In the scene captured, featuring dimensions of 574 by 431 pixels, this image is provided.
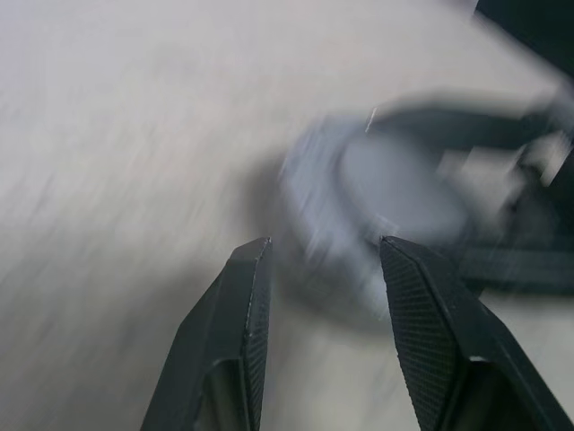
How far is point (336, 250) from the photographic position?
0.110 metres

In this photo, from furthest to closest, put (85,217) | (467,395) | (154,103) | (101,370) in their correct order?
1. (154,103)
2. (85,217)
3. (101,370)
4. (467,395)

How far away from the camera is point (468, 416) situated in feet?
0.200

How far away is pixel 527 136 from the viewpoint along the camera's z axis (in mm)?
145

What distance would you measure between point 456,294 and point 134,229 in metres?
0.114

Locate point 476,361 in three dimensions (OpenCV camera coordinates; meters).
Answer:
(0.031, 0.024, 0.058)

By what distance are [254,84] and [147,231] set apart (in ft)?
0.438

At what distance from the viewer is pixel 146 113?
0.591 ft

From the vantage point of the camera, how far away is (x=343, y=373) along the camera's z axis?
11.8 centimetres

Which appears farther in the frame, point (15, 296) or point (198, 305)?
point (15, 296)

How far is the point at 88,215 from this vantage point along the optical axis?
13.3 cm

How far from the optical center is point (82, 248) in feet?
0.408

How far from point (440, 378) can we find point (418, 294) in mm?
16

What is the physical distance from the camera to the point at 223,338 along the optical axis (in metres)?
0.062

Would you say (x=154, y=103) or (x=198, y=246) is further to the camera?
(x=154, y=103)

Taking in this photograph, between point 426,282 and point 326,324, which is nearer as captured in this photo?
point 426,282

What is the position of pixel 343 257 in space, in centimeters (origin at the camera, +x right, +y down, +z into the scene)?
(1.7, 1.2, 11.0)

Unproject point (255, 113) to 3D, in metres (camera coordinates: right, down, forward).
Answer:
(-0.019, -0.061, 0.207)

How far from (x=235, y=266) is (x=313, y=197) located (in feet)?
0.161

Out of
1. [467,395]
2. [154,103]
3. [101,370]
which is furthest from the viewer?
[154,103]

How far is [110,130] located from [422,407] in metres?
0.165

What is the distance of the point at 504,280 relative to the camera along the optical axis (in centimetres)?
9.8
